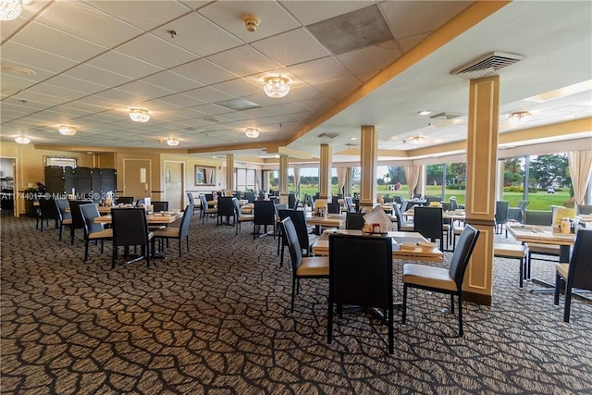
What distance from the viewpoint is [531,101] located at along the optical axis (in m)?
4.88

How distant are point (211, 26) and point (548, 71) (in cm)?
353

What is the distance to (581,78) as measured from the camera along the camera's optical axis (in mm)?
3309

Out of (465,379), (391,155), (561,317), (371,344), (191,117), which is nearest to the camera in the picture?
(465,379)

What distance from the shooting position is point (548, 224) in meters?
4.86

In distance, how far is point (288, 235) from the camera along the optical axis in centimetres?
297

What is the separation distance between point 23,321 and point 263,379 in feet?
8.05

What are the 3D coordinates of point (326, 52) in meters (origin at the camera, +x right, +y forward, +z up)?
(0.32, 3.07, 1.56)

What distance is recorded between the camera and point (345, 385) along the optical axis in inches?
75.1

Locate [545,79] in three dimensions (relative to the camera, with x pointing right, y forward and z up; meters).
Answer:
(2.86, 3.28, 1.36)

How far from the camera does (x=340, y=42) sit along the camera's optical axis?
9.33ft

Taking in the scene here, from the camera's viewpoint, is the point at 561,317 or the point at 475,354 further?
the point at 561,317

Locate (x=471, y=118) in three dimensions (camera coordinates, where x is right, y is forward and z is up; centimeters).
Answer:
(203, 331, 91)

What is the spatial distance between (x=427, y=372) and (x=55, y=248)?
6712 millimetres

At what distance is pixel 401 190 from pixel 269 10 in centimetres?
1346

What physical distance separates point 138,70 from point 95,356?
10.5 feet

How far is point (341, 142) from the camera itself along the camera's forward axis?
8.57 meters

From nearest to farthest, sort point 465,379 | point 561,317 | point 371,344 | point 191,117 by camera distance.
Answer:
point 465,379, point 371,344, point 561,317, point 191,117

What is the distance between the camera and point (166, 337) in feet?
8.09

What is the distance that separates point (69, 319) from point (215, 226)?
5.97m

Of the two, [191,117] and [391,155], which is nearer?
[191,117]

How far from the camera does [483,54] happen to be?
8.69ft

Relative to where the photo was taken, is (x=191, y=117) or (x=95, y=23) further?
(x=191, y=117)
